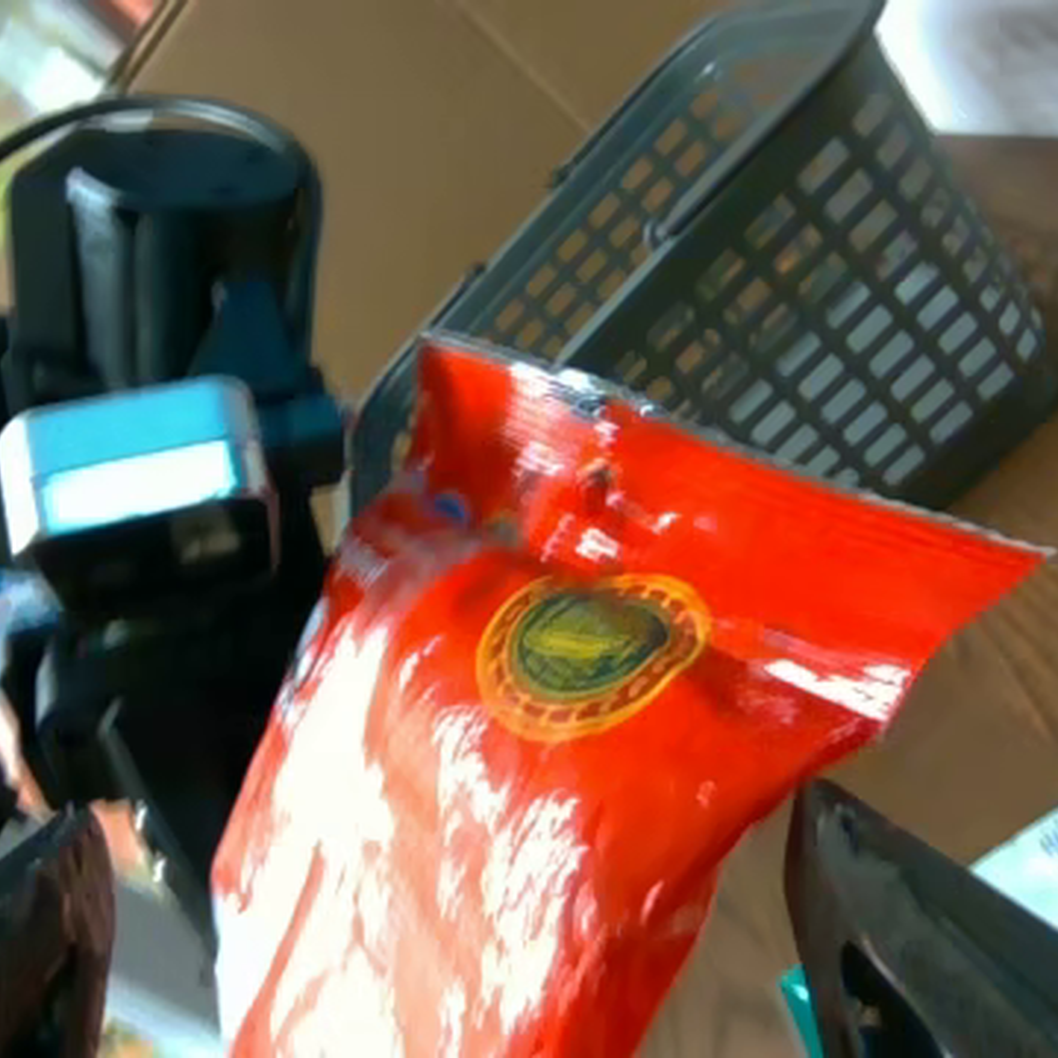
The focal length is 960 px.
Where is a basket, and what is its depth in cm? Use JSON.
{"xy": [750, 265], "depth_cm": 50.3}
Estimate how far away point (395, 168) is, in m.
0.904
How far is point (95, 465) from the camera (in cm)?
15.3
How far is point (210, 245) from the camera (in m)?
0.226
